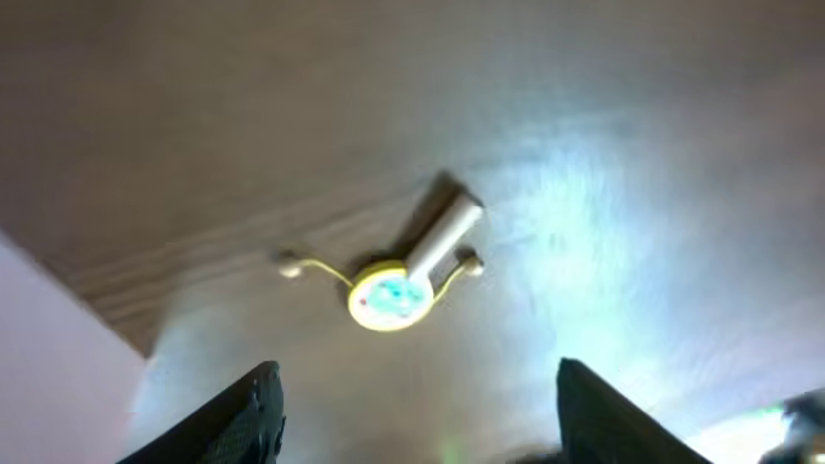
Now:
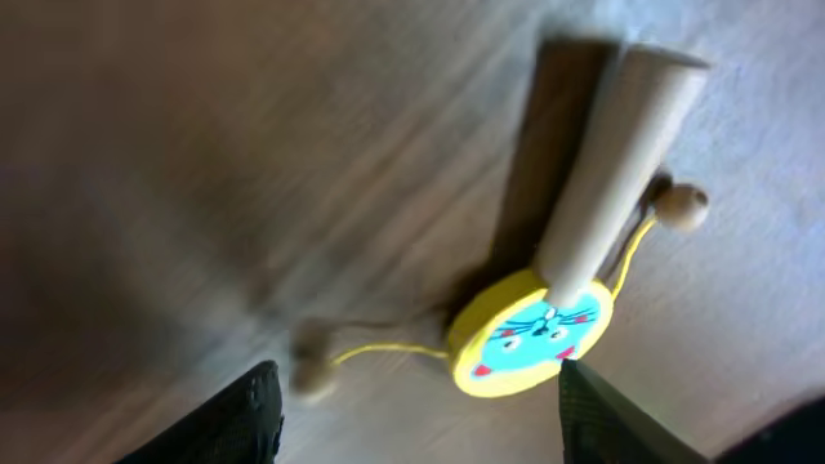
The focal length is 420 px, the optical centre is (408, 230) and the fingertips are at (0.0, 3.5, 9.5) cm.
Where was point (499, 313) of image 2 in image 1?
[381, 272]
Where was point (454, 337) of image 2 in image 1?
[357, 277]
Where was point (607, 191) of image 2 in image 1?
[440, 237]
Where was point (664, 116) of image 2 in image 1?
[464, 217]
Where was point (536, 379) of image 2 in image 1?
[388, 324]
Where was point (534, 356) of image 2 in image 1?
[390, 307]
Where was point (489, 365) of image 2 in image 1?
[367, 300]
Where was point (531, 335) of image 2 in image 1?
[392, 294]
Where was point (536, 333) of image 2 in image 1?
[395, 293]
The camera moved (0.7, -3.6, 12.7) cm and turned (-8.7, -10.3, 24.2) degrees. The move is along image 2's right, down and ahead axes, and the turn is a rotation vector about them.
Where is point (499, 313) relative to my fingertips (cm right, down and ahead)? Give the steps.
Same point in image 1: (381, 272)
Lens distortion: small
With the camera's turn undone = (381, 272) rotated by (8.7, 10.3, -24.2) degrees = (461, 201)
Parallax in y = 201 - 313 = -112 px
Pixels from centre = 201 - 230 = -29 px
Depth = (focal length * move down - pixels from centre * move ahead) / parallax = (420 * (-3.6) - (-29) * 12.7) / (-112) = (-1512 - (-368.3)) / (-112) = -1143.7 / (-112) = 10.2 cm
Right of the camera = (x - centre x) * depth / focal length = (499 - 408) * 10.2 / 420 = 2.2 cm
Down from the camera = (y - centre y) * depth / focal length = (313 - 230) * 10.2 / 420 = 2.0 cm
Offset = (right, down, depth) - fingertips = (2.2, 2.0, 10.2) - (0.0, 3.5, 9.5) = (2.2, -1.5, 0.7) cm
Between the fingers? maybe
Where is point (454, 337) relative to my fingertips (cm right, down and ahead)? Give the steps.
Same point in image 1: (357, 277)
Lens distortion: small
With the camera's turn undone = (357, 277) rotated by (8.7, 10.3, -24.2) degrees = (441, 216)
Parallax in y = 216 - 337 = -121 px
Pixels from centre = 216 - 230 = -14 px
Depth = (focal length * move down - pixels from centre * move ahead) / parallax = (420 * (-3.6) - (-14) * 12.7) / (-121) = (-1512 - (-177.8)) / (-121) = -1334.2 / (-121) = 11.0 cm
Right of the camera = (x - centre x) * depth / focal length = (454 - 408) * 11.0 / 420 = 1.2 cm
Down from the camera = (y - centre y) * depth / focal length = (337 - 230) * 11.0 / 420 = 2.8 cm
Offset = (right, down, depth) - fingertips = (1.2, 2.8, 11.0) - (0.0, 3.5, 9.5) = (1.2, -0.7, 1.5) cm
Between the fingers? no
